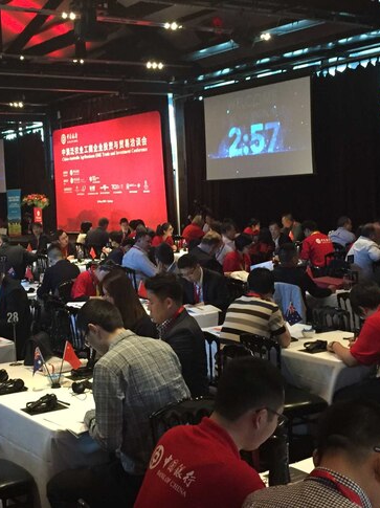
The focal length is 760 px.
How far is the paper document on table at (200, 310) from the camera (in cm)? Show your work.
Endpoints: (188, 312), (221, 310)
Real span ~ 29.3 cm
Apparent span = sqrt((221 - 188)**2 + (312 - 310)**2) = 33 px
Distance from the camera = focal length * real span / apparent span = 760 * 29.3 / 33 = 674.8 cm
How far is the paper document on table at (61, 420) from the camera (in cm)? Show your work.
Endpoints: (40, 415), (85, 415)
Real span ~ 21.6 cm
Apparent span = 85 - 40 = 45 px
Distance from the camera = focal length * real span / apparent span = 760 * 21.6 / 45 = 364.8 cm
